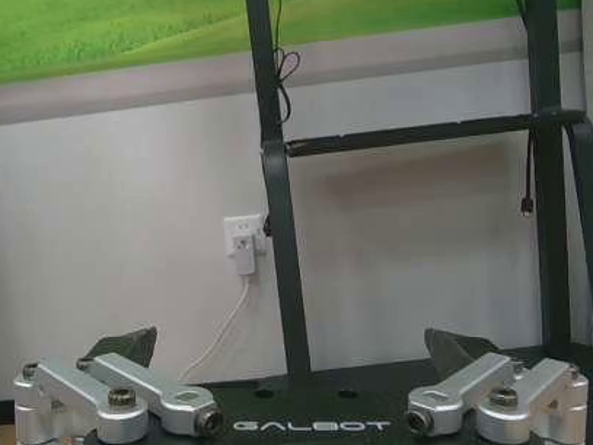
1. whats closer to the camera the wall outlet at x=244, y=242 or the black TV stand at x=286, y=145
the black TV stand
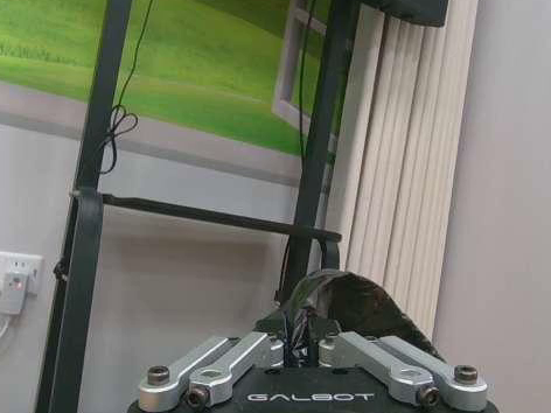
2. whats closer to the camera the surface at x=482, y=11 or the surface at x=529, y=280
the surface at x=529, y=280
